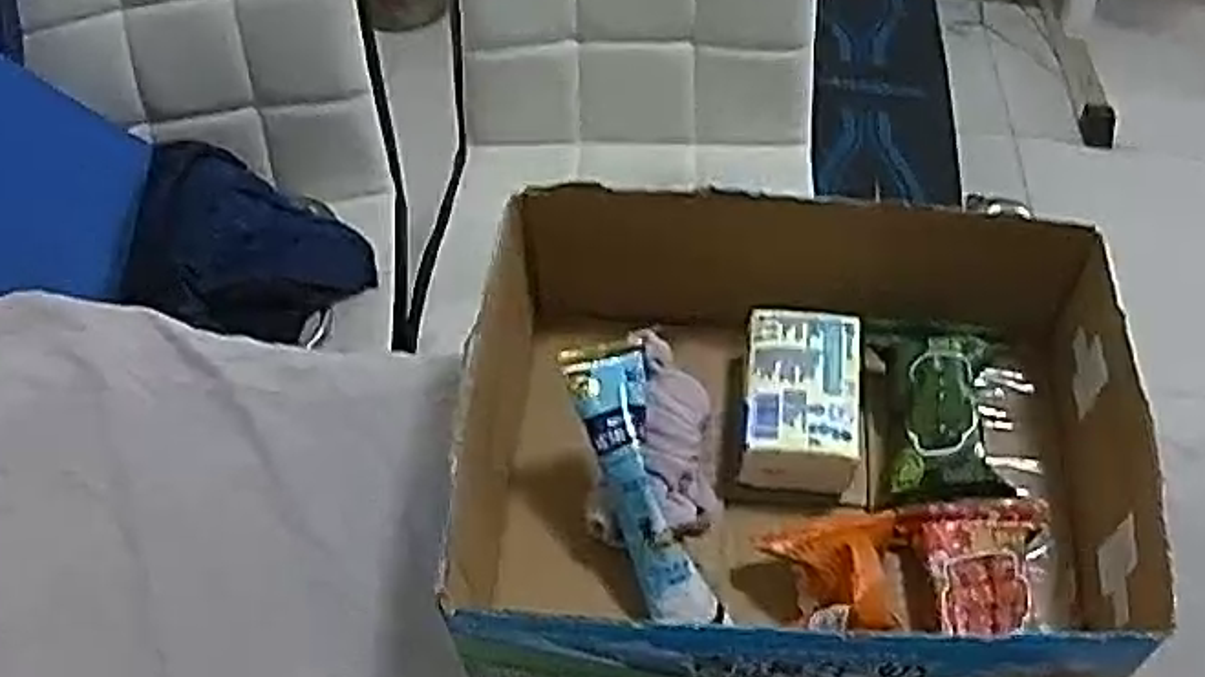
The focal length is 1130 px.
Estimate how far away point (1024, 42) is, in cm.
202.3
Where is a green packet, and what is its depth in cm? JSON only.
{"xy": [938, 408], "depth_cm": 57.0}
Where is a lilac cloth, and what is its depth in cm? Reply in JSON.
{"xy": [681, 434], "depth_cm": 57.2}
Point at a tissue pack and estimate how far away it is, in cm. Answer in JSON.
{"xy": [799, 403], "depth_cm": 57.7}
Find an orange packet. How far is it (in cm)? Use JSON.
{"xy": [840, 571], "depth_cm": 52.2}
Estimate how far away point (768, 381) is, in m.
0.585
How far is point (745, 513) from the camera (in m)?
0.586
